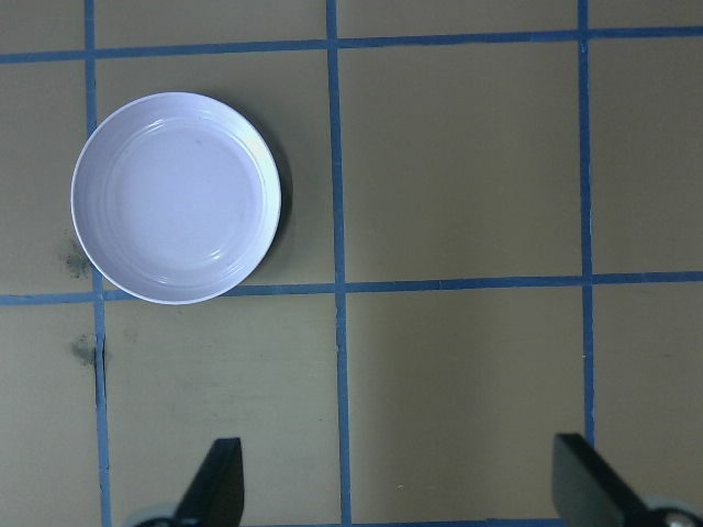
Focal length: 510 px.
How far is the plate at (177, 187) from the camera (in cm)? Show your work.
Real size ~ 19.8 cm
Opposite edges: (175, 92), (175, 303)
Size in the image = 303 - 92 = 211 px
Distance = focal length * real size / size in the image = 510 * 19.8 / 211 = 47.9 cm
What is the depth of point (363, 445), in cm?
49.9
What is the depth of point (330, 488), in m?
0.50
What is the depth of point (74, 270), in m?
0.50
